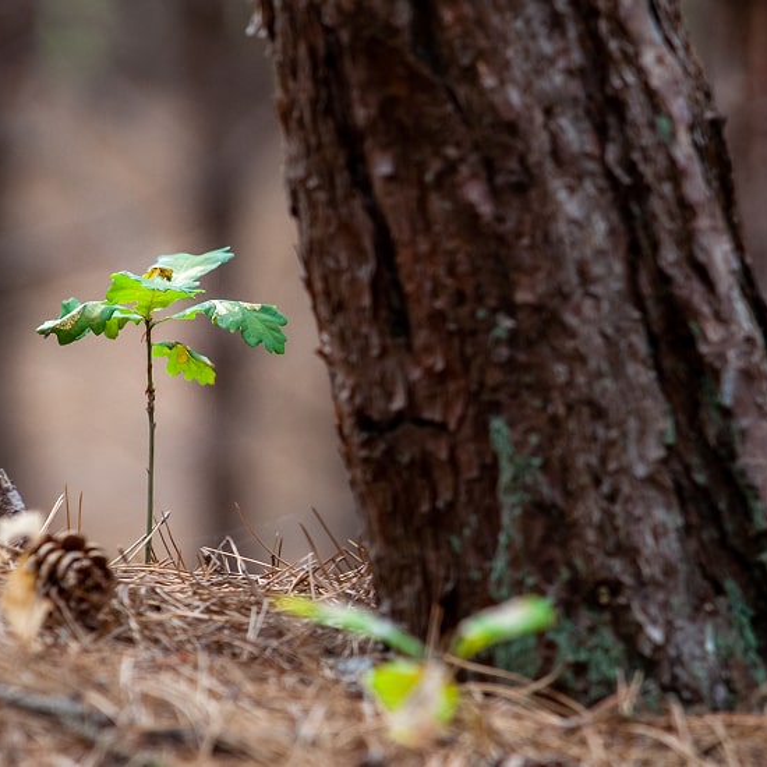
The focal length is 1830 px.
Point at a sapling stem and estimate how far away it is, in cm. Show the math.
Position in the image: (151, 441)
Endpoints: (145, 318), (148, 564)
Size in the image = √((148 - 145)² + (564 - 318)²) = 246 px
Real size ≈ 16.0 cm
Distance from the camera = focal length × real size / size in the image = 1830 × 16.0 / 246 = 119.0 cm
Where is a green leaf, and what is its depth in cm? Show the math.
Position in the image: (353, 622)
Endpoints: (278, 598), (423, 646)
Size in the image = √((423 - 278)² + (646 - 598)²) = 153 px
Real size ≈ 7.1 cm
Distance from the camera = focal length × real size / size in the image = 1830 × 7.1 / 153 = 84.9 cm
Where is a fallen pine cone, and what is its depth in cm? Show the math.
Position in the image: (59, 583)
Endpoints: (4, 611), (106, 558)
Size in the image = √((106 - 4)² + (611 - 558)²) = 115 px
Real size ≈ 6.1 cm
Distance from the camera = focal length × real size / size in the image = 1830 × 6.1 / 115 = 97.1 cm
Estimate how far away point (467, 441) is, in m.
0.95
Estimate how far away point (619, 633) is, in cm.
93.8
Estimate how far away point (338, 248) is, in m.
0.97
